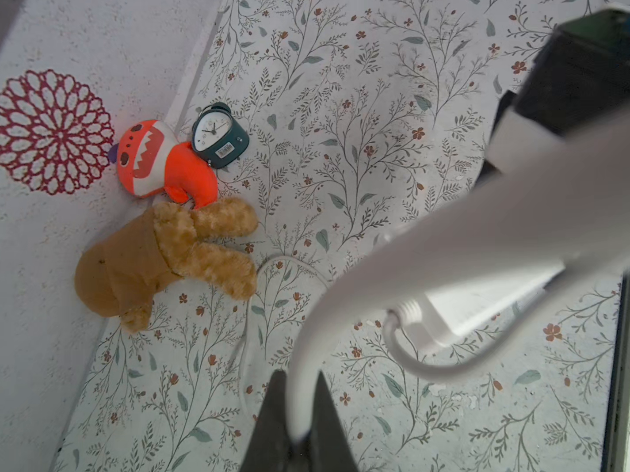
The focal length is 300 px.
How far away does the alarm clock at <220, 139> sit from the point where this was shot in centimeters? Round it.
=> 49 centimeters
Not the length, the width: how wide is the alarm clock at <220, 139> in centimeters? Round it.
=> 9 centimeters
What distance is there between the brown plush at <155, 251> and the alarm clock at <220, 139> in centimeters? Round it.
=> 19 centimeters
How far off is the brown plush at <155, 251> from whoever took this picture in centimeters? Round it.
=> 43 centimeters
